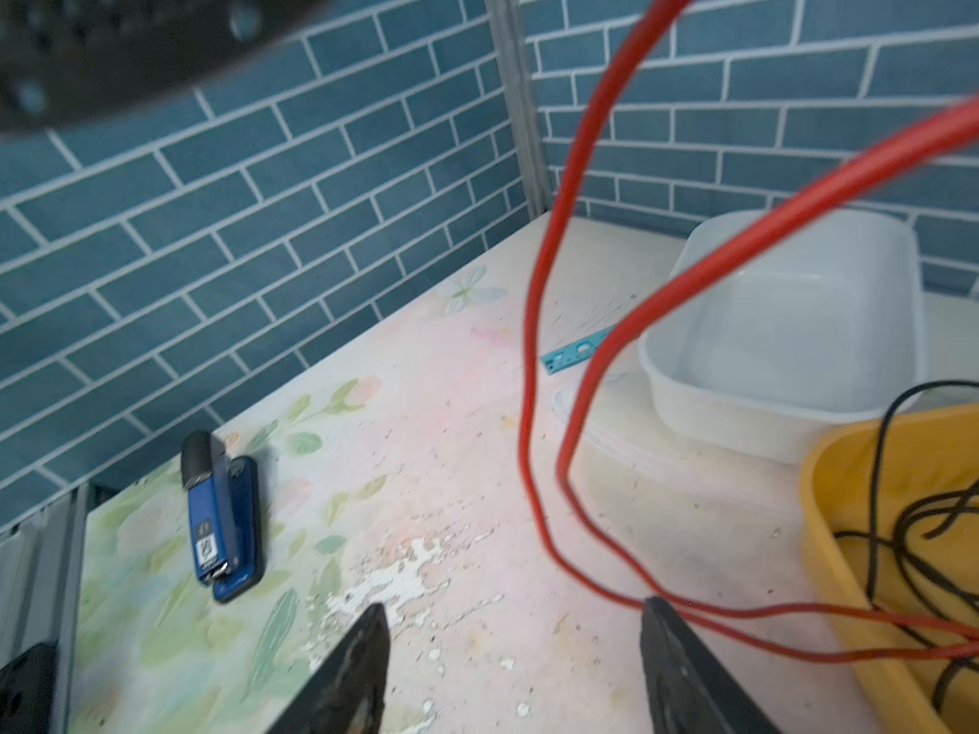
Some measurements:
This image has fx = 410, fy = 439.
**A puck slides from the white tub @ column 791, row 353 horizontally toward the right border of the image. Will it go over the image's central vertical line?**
No.

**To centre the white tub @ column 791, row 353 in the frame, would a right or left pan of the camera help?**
Right.

